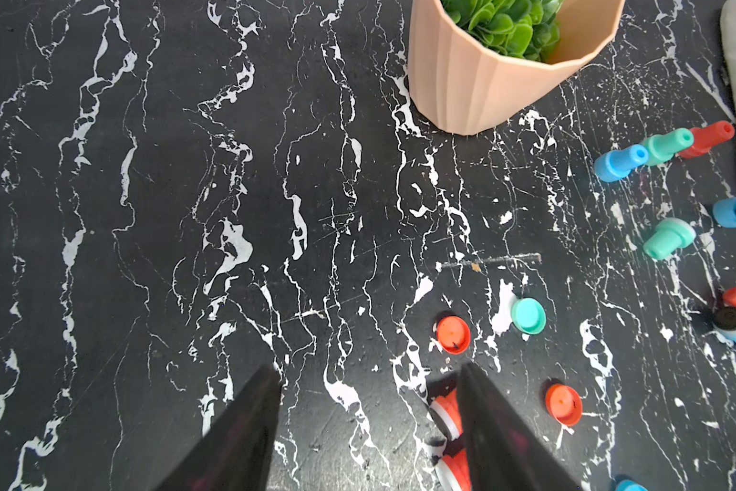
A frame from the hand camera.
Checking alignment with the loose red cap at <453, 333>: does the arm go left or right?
From what I can see, right.
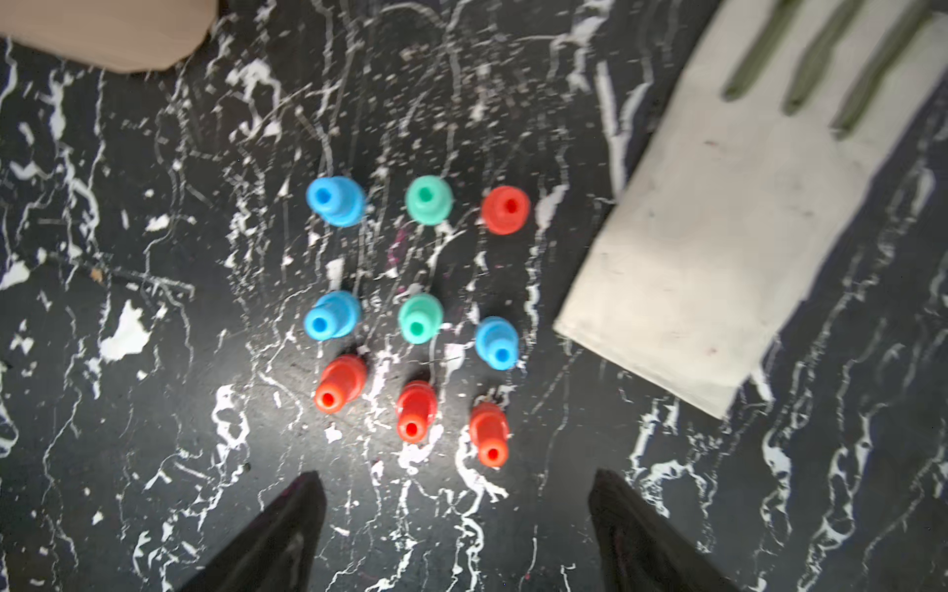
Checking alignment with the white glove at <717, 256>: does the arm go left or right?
From what I can see, right.
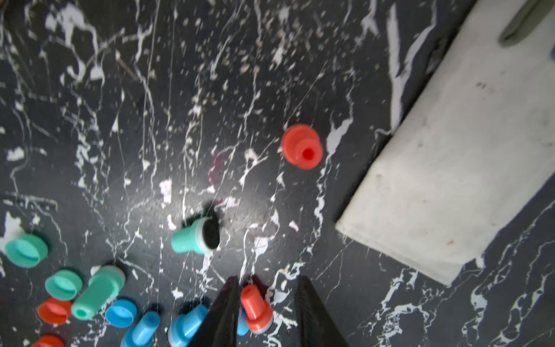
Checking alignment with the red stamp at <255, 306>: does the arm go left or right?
From what I can see, left.
